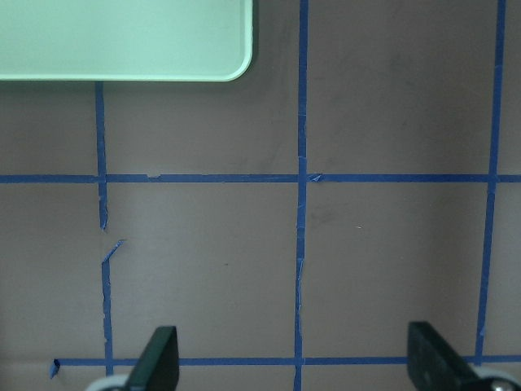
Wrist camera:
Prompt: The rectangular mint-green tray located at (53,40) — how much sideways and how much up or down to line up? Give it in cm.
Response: Left: 25.4 cm; up: 20.8 cm.

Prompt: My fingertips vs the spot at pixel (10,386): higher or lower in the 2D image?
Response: Higher.

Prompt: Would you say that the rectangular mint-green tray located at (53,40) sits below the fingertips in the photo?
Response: No.

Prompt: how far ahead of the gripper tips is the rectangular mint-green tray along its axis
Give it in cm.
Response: 29.2 cm.

